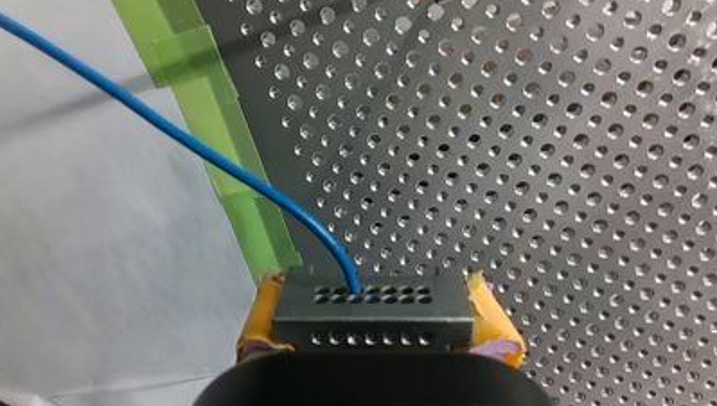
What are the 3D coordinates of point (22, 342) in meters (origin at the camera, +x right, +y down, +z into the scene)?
(-0.309, 0.128, 0.498)

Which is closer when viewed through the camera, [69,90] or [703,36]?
[703,36]

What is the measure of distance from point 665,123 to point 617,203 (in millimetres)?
57

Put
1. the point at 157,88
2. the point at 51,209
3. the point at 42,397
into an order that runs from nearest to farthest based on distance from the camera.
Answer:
the point at 157,88 < the point at 51,209 < the point at 42,397

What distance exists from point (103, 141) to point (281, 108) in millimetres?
134

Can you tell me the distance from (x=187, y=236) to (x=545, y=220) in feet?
0.846

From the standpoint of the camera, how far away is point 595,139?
13.06 inches

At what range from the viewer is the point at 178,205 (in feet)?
1.306

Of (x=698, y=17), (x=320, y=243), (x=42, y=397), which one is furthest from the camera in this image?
(x=42, y=397)

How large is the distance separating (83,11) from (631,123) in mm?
343

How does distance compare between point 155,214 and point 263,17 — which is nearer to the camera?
point 263,17

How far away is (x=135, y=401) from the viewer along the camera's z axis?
1.676 feet

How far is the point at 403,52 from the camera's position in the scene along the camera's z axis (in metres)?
0.327

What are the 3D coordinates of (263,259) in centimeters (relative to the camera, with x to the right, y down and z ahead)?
(-7.1, 4.2, 40.1)

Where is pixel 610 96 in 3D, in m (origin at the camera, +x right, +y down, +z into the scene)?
(0.150, -0.063, 0.325)

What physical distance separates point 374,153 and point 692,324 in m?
0.251

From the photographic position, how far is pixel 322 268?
0.397 m

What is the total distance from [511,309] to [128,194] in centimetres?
29.4

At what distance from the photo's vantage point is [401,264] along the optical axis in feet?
1.274

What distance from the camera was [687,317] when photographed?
37.2 centimetres

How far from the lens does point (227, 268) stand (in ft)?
1.355

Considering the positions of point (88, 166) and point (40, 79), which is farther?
point (88, 166)

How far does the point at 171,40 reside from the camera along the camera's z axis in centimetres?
34.4
